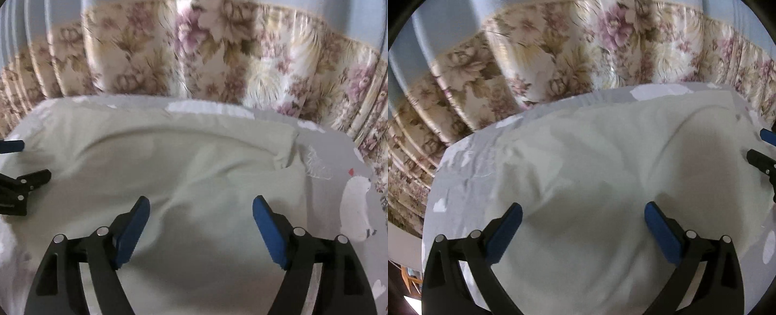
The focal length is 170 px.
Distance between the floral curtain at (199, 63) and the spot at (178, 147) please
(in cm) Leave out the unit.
27.5
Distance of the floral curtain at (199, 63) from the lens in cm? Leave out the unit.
34.9
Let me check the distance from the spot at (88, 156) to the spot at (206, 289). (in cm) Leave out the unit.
17.9
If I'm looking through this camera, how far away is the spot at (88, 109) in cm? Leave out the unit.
20.7
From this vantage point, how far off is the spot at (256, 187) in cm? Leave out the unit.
16.5
